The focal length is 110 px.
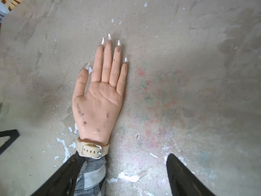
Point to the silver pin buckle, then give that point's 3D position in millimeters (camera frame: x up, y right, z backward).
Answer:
[99, 152], at (-80, -49, -170)

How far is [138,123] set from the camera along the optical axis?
0.194 m

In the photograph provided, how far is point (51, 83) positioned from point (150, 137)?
294mm

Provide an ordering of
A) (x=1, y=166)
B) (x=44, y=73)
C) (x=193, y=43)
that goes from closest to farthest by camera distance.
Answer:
(x=193, y=43) → (x=44, y=73) → (x=1, y=166)

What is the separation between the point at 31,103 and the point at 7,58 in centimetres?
28.1

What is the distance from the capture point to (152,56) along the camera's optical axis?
19.6 cm

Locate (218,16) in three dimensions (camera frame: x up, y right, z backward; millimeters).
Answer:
(108, 124, -167)

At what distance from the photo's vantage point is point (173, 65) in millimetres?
182

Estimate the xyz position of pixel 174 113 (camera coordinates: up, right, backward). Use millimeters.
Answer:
(-23, 66, -175)

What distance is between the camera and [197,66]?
0.560ft

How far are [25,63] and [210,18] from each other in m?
0.520

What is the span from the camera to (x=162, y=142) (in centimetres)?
17.8

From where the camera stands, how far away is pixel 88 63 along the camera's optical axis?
0.248 m

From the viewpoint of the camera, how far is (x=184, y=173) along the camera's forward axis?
0.075m

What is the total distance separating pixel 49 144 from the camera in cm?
27.3

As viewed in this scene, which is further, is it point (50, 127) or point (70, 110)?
point (50, 127)

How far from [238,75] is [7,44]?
752 mm

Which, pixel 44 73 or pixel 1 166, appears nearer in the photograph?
pixel 44 73
